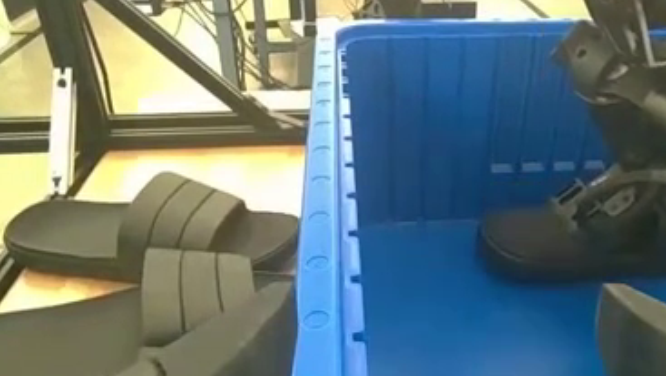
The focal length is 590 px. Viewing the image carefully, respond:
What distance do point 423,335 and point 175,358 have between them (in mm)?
401

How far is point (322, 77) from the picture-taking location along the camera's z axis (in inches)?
15.92

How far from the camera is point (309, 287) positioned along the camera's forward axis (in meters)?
0.216

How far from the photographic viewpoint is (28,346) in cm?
44.0

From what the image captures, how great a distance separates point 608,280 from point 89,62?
0.629m

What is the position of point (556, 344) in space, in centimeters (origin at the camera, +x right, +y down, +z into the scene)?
(17.3, 12.1, 43.4)

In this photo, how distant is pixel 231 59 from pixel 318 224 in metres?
1.887

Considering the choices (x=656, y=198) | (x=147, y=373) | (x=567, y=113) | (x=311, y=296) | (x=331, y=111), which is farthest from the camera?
(x=567, y=113)

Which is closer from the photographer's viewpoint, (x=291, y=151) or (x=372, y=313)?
(x=372, y=313)

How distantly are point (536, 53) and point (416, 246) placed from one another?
0.677 feet

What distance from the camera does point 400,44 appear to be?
51.3cm

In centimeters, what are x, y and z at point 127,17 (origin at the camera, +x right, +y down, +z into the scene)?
(-23.2, -19.4, 71.1)

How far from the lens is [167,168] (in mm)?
737

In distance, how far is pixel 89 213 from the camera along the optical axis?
0.606 m

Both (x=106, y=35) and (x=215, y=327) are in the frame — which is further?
(x=106, y=35)

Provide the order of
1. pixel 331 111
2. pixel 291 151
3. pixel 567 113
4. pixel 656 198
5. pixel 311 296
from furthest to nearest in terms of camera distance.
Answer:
1. pixel 291 151
2. pixel 567 113
3. pixel 656 198
4. pixel 331 111
5. pixel 311 296

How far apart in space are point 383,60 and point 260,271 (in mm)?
214

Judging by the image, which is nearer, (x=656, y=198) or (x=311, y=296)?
(x=311, y=296)

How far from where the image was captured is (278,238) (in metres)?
0.547

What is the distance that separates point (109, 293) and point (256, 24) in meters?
2.709

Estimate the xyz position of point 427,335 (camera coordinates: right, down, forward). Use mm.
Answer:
(75, 116, 452)

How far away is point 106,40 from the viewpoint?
793 mm

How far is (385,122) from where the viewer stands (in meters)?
0.544
